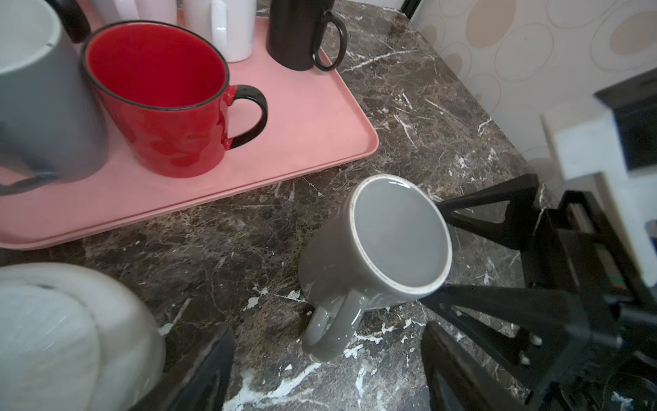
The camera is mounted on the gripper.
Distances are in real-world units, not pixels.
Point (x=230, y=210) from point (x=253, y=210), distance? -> ~0.022 m
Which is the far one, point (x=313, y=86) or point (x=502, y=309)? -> I think point (x=313, y=86).
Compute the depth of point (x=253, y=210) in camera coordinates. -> It's 0.235 m away.
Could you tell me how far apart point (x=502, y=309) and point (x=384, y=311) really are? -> Around 0.126 m.
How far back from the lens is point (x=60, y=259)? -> The camera is 0.168 m from point (x=60, y=259).
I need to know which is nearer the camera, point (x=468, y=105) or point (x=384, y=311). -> Looks like point (x=384, y=311).
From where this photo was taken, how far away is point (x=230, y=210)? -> It's roughly 0.227 m from the lens.
